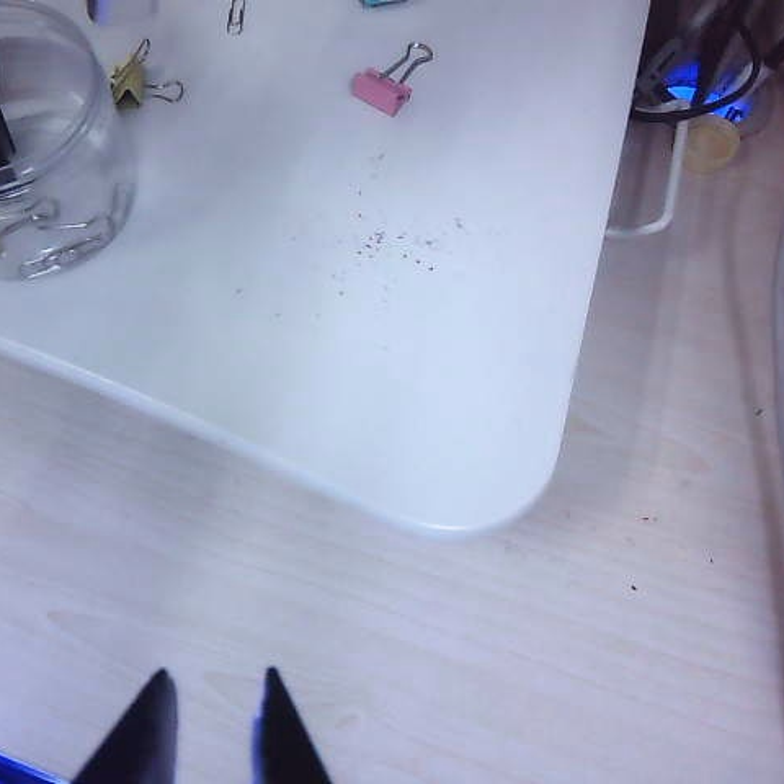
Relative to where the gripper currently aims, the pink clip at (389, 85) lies 5.0 cm to the right and 1.7 cm up.
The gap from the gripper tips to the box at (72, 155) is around 27.7 cm.
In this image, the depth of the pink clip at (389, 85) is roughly 37.0 cm.
